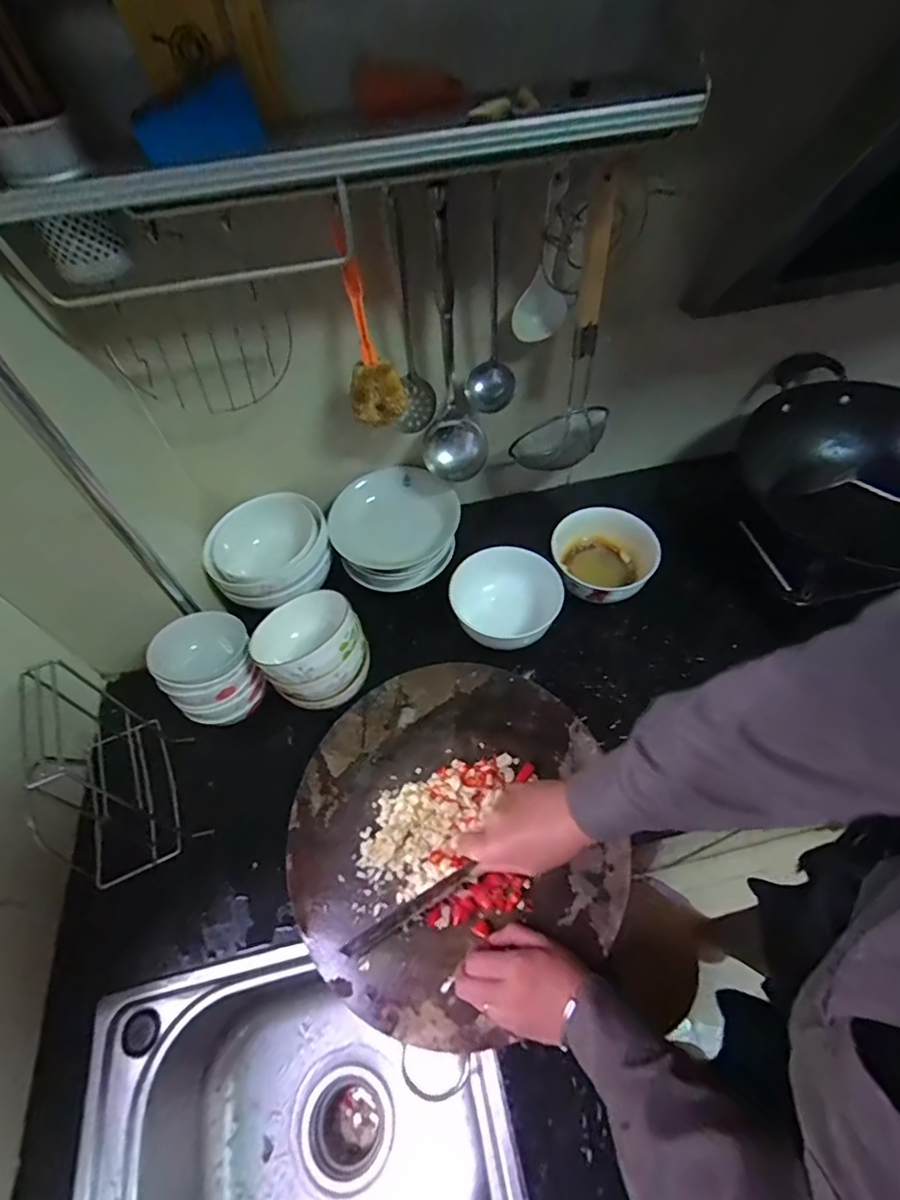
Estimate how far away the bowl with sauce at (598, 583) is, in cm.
80.2
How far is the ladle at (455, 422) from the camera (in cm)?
65.6
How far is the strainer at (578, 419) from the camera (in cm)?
69.2
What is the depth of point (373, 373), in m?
0.571
